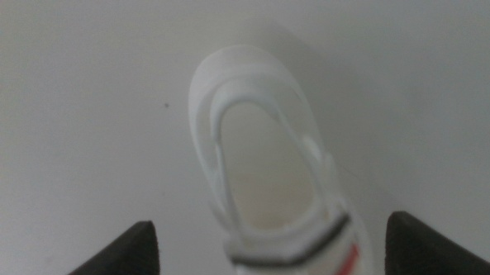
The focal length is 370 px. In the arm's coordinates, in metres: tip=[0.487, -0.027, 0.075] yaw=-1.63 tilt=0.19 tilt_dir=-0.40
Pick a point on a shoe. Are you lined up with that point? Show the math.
Shoe: pixel (264, 165)
Spot straight below the gripper: (269, 193)
Offset right in the image ≈ -0.001 m
Offset up in the image ≈ 0.013 m
Image right, in the arm's axes = (cos(yaw), sin(yaw)) = (cos(-1.63), sin(-1.63)) = (-0.059, -0.998)
Image up, in the arm's axes = (-sin(yaw), cos(yaw)) = (0.998, -0.059)
Move = offset right × image right + offset up × image up = -0.001 × (-0.059, -0.998) + 0.013 × (0.998, -0.059) = (0.013, 0.000) m
Target = tip + move = (0.487, -0.027) + (0.013, 0.000) = (0.500, -0.027) m
Distance to move = √(0.013² + 0.000²) = 0.013 m
Lined up (within 0.02 m)? 0.013 < 0.02, so yes
